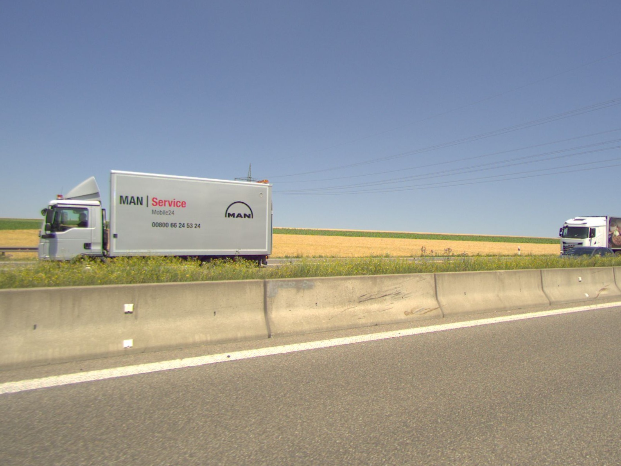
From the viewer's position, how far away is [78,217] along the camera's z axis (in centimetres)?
1192

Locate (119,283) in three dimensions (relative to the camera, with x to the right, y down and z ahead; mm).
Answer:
(-2416, 613, 5023)

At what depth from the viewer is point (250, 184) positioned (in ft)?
46.7

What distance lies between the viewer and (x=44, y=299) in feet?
14.9

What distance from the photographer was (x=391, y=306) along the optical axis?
270 inches

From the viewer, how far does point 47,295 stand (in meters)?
4.64

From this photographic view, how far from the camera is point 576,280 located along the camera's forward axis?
31.9ft

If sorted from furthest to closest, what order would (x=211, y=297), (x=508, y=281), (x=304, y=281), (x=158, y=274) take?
(x=508, y=281) → (x=158, y=274) → (x=304, y=281) → (x=211, y=297)

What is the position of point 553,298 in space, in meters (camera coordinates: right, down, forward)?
(5.89, 1.53, 9.00)

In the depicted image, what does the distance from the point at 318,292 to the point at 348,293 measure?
595 mm

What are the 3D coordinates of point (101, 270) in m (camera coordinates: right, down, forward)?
(-3.35, 0.58, 6.37)

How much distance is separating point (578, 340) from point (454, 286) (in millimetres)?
2480

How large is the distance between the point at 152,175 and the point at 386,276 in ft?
29.5

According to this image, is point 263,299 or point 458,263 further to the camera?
point 458,263

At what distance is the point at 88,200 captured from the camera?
12022 mm

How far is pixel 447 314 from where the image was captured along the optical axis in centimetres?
719

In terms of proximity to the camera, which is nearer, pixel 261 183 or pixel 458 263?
pixel 458 263

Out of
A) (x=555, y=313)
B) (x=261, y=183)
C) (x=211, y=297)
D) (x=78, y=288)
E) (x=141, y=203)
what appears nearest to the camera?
(x=78, y=288)

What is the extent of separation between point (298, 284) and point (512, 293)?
5.30 meters

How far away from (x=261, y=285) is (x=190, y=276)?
3.40ft

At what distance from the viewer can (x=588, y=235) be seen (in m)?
32.4

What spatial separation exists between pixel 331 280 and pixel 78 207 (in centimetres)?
921
